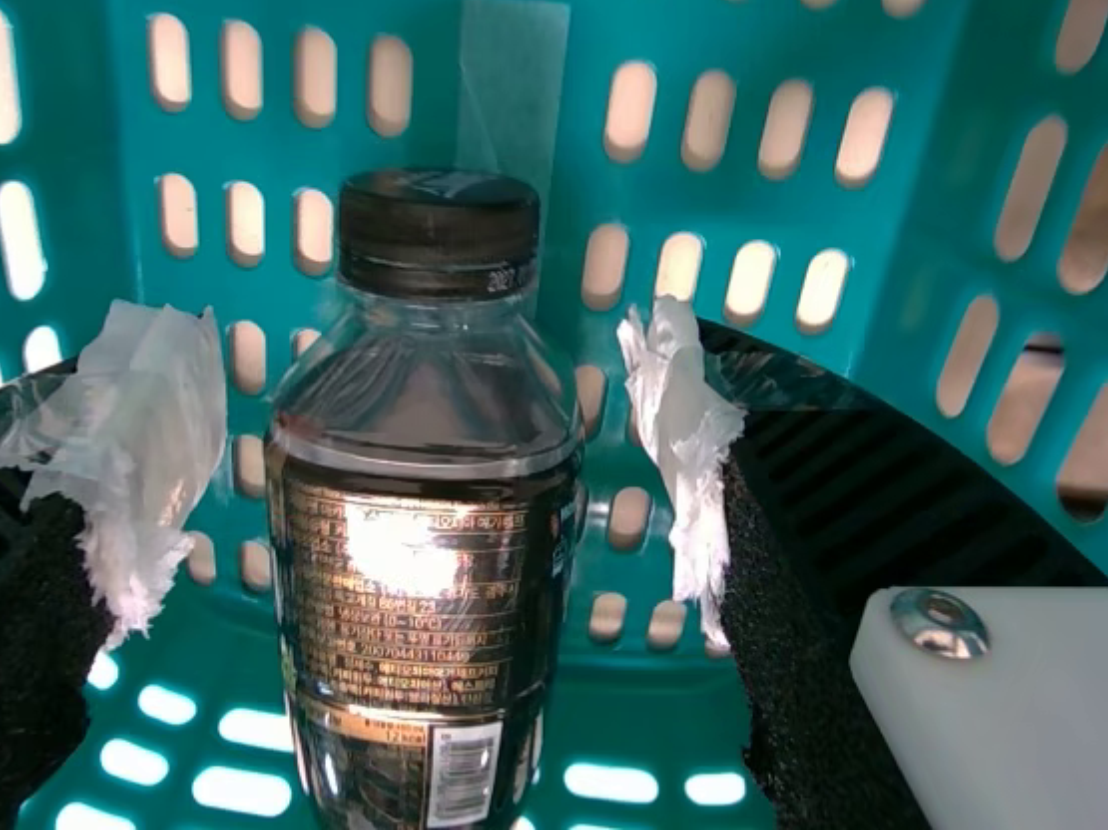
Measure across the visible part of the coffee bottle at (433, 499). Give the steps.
Physical size ≈ 6.3 cm
Endpoints: (268, 499), (581, 499)
Size in pixels = 581 - 268 = 313 px
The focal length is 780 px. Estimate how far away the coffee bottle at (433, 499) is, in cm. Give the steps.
Depth = focal length * physical size / size in pixels = 780 * 6.3 / 313 = 15.7 cm
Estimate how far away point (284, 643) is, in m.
0.169
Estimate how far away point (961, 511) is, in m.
0.084
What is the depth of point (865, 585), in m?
0.076
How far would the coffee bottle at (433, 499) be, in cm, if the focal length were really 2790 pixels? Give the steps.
Depth = focal length * physical size / size in pixels = 2790 * 6.3 / 313 = 56.2 cm
